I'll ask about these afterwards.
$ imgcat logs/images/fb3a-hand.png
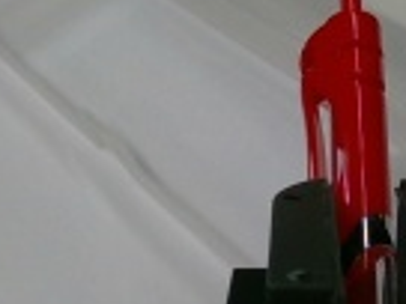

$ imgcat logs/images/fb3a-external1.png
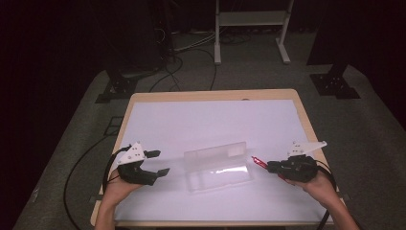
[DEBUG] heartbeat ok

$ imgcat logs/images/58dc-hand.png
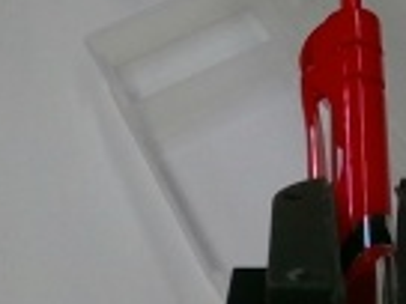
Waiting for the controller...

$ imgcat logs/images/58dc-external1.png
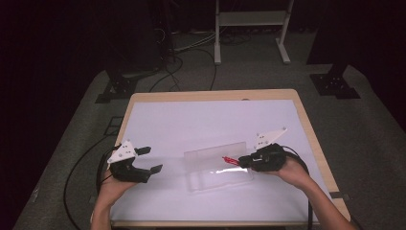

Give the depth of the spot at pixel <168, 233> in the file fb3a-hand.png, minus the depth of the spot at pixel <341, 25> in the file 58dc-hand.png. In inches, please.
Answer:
4.3 inches
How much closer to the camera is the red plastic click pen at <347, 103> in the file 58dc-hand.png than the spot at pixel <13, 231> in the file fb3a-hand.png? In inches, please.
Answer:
5.3 inches
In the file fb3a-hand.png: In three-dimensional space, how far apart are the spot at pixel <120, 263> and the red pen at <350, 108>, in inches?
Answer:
5.2 inches
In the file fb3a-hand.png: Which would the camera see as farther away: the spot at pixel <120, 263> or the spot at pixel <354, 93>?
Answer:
the spot at pixel <120, 263>
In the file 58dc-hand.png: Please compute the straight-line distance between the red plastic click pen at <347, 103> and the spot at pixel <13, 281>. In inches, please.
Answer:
6.6 inches
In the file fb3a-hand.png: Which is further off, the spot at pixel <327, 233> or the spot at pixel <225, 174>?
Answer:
the spot at pixel <225, 174>
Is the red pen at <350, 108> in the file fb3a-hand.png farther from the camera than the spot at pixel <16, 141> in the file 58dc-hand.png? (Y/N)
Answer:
N
